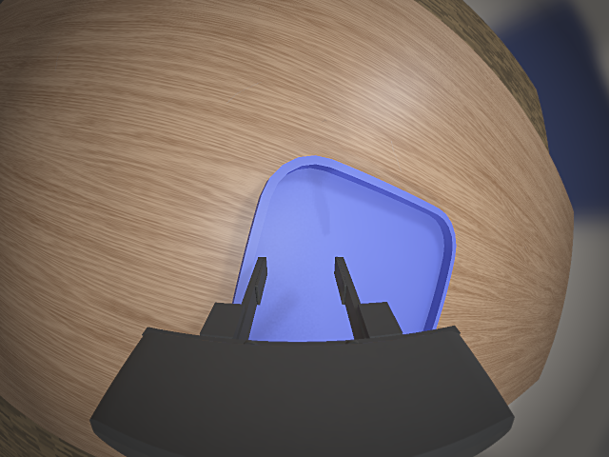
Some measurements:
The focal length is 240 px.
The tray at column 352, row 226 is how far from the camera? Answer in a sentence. I'd estimate 18.5 cm.
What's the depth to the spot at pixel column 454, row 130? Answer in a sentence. I'd say 23.4 cm.
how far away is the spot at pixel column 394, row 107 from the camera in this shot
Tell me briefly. About 20.4 cm.
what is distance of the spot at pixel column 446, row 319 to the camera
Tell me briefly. Somewhere near 23.0 cm.
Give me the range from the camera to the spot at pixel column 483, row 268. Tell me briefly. Approximately 25.3 cm.
